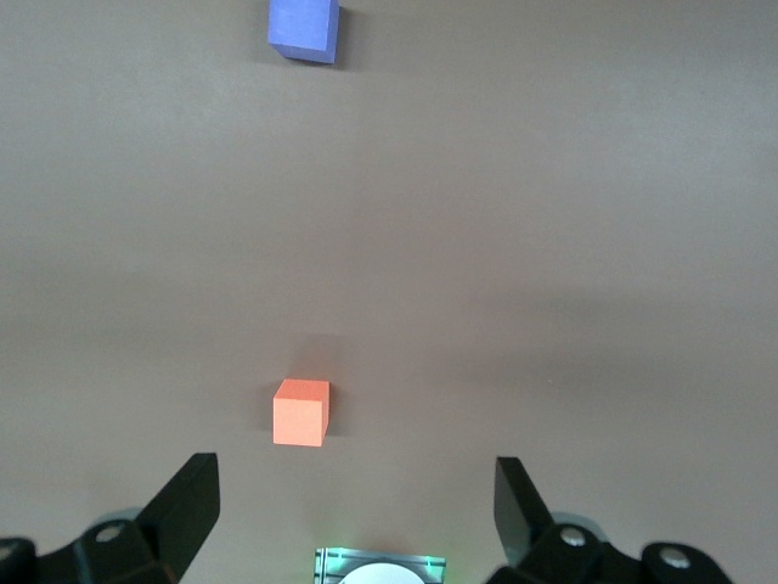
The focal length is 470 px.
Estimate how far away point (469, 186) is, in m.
0.56
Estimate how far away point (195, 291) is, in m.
0.60
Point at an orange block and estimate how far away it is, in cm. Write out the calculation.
Position in the image: (300, 402)
Opposite edges: (301, 380), (301, 444)
Size in the image = 444 - 380 = 64 px
Real size: about 8.2 cm
Distance from the camera = focal length * real size / size in the image = 470 * 8.2 / 64 = 60.2 cm
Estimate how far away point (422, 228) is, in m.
0.58
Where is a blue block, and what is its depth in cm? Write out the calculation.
Position in the image: (304, 24)
Opposite edges: (269, 28), (337, 32)
Size in the image = sqrt((337 - 269)^2 + (32 - 28)^2) = 68 px
Real size: about 7.0 cm
Distance from the camera = focal length * real size / size in the image = 470 * 7.0 / 68 = 48.4 cm
